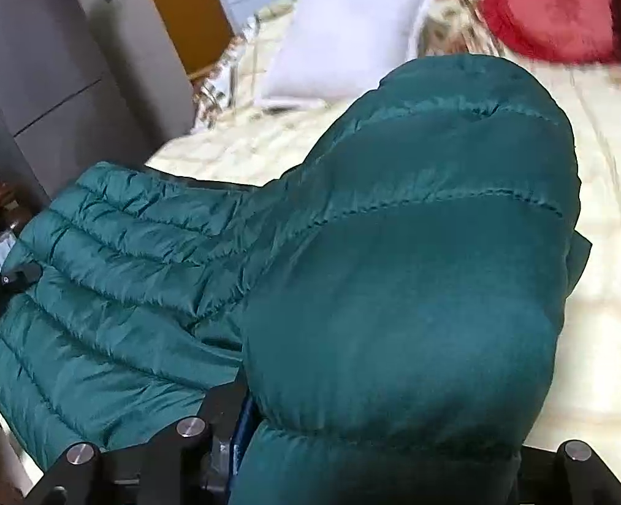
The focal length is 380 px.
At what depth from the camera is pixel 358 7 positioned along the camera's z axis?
779 millimetres

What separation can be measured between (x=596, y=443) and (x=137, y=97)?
6.873 feet

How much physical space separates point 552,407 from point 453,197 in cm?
18.8

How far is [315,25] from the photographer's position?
0.826m

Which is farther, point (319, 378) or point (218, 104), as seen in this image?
point (218, 104)

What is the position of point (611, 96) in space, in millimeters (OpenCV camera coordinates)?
(513, -271, 453)

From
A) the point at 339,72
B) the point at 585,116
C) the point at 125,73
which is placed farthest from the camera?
the point at 125,73

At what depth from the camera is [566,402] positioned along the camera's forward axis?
0.600 ft

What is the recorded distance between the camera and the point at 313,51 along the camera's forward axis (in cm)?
82.1

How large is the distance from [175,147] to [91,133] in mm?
729

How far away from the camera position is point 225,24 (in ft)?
4.061

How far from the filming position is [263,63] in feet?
3.298

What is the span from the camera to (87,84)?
4.114 feet

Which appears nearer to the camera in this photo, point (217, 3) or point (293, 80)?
point (293, 80)

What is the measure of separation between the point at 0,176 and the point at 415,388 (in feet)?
5.785

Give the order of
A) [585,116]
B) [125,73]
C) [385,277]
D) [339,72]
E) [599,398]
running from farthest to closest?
[125,73] > [339,72] > [585,116] > [599,398] > [385,277]

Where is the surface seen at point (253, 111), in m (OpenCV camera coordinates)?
(-0.157, -0.384, 0.979)

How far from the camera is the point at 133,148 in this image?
1.536 meters

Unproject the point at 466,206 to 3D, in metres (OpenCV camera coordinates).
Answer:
(0.036, -0.011, 0.082)

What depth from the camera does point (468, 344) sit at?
0.061m

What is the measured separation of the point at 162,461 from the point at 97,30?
2151 millimetres

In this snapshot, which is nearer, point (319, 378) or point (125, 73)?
point (319, 378)

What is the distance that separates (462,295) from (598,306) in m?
0.244
